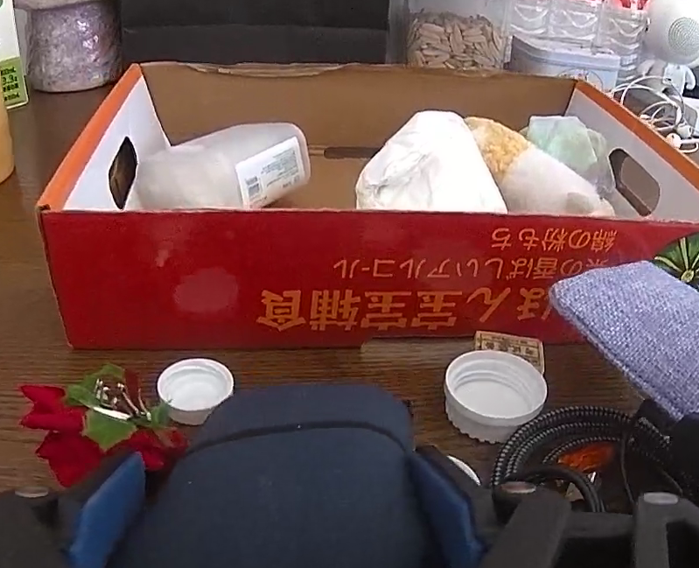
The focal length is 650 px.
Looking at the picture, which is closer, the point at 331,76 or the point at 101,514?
the point at 101,514

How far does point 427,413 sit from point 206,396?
0.087 meters

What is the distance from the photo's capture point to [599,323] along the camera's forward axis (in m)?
0.211

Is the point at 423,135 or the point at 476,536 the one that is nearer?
the point at 476,536

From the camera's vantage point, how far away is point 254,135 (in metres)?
0.368

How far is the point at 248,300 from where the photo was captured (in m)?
0.266

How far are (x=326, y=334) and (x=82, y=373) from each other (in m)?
0.108

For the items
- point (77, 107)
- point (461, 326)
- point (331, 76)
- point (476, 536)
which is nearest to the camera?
point (476, 536)

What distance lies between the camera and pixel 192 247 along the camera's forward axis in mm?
248

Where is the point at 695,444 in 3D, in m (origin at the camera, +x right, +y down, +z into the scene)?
(0.107, 0.048, 0.176)

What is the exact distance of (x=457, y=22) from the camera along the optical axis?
23.27 inches

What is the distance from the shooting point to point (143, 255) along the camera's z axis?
0.248 m

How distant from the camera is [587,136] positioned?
0.385 meters

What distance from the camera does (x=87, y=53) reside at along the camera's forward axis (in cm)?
58.7

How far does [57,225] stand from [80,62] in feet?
1.423

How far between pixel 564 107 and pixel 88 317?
1.237 ft

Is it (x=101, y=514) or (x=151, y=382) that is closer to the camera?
(x=101, y=514)

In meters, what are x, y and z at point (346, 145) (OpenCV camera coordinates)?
(-0.002, -0.101, 0.472)

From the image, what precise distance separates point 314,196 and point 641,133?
217mm

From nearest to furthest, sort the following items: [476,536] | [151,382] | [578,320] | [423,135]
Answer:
1. [476,536]
2. [578,320]
3. [151,382]
4. [423,135]

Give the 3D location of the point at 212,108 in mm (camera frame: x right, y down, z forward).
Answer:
(-95, -125, 444)

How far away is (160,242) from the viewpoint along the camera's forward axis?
0.245m

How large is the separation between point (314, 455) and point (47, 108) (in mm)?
546
